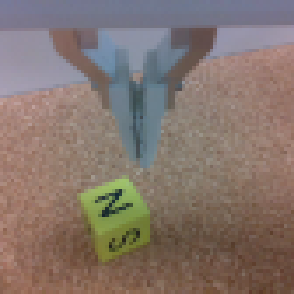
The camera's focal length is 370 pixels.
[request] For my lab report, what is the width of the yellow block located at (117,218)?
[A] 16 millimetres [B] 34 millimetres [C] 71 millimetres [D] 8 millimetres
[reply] B
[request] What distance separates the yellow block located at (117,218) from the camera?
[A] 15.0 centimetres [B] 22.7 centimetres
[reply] B
